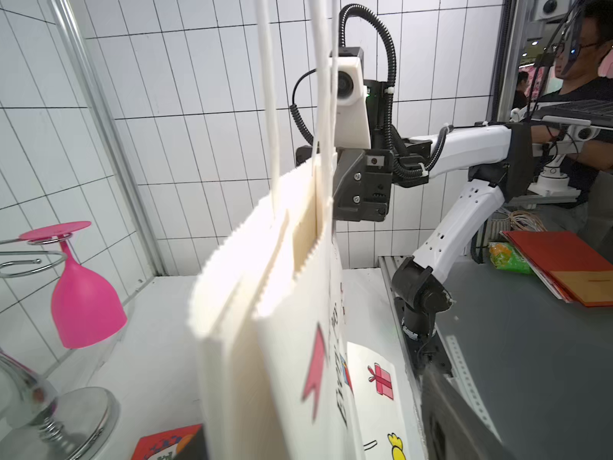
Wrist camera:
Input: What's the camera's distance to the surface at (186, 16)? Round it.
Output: 62 cm
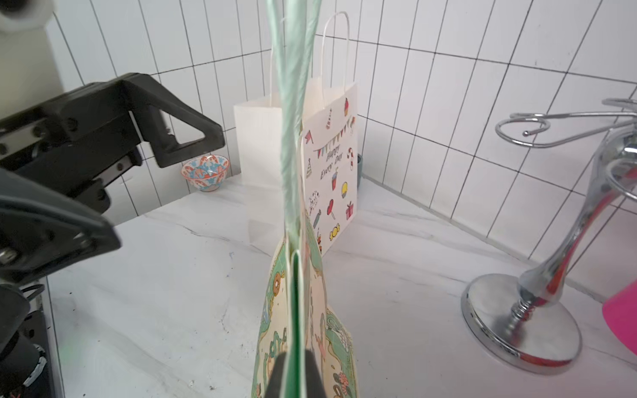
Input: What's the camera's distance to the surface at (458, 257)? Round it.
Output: 48 cm
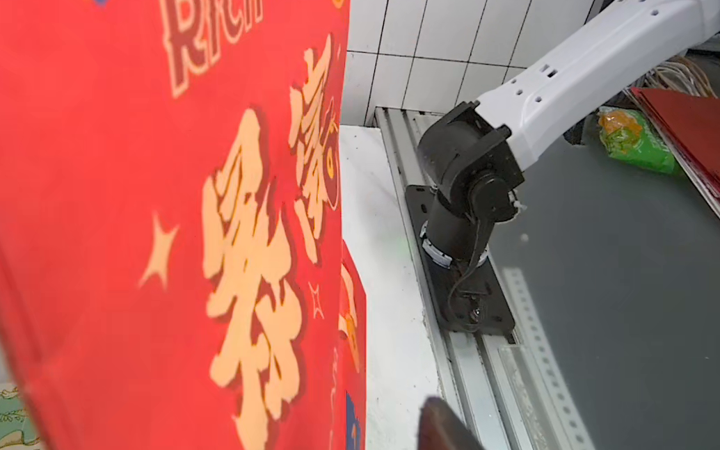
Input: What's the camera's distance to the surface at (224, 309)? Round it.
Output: 8 cm
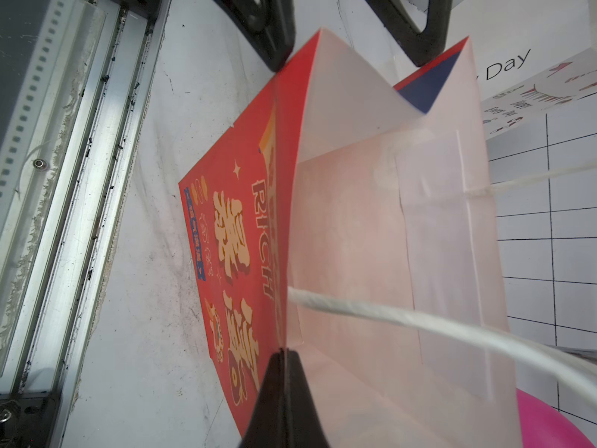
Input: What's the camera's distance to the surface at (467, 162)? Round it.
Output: 14 cm
